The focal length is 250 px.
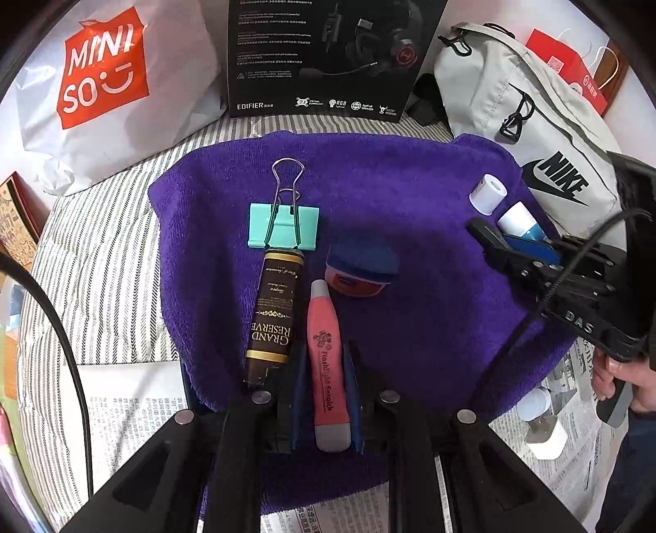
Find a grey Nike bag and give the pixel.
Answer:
(545, 135)

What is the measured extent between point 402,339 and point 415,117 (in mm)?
319

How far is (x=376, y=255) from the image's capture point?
0.12 meters

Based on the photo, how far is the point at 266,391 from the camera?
84 millimetres

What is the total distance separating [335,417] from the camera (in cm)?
10.4

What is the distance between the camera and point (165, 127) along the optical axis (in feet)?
0.53

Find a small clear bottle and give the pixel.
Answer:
[532, 404]

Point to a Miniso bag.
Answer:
(107,82)

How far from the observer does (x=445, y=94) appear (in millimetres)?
239

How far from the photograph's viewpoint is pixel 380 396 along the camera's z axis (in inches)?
3.11

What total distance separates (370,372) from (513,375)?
0.13 meters

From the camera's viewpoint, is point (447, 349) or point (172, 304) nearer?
point (172, 304)

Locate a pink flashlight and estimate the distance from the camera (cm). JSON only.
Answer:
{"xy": [328, 361], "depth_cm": 11.6}

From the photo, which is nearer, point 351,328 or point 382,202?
point 351,328

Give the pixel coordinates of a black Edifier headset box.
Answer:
(328,58)

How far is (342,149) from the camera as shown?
0.17 m

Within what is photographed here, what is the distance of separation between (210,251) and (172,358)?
6.5 centimetres

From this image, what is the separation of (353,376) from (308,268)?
0.245ft

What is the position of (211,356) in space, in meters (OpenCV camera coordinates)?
(-0.050, 0.032, 0.101)

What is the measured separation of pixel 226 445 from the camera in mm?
55

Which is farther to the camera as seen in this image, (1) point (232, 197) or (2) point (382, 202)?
(2) point (382, 202)

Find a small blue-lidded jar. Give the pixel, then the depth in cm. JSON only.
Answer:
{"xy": [361, 267], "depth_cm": 11.7}

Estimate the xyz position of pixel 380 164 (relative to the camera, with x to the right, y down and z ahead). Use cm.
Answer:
(4.7, -10.0, 18.8)
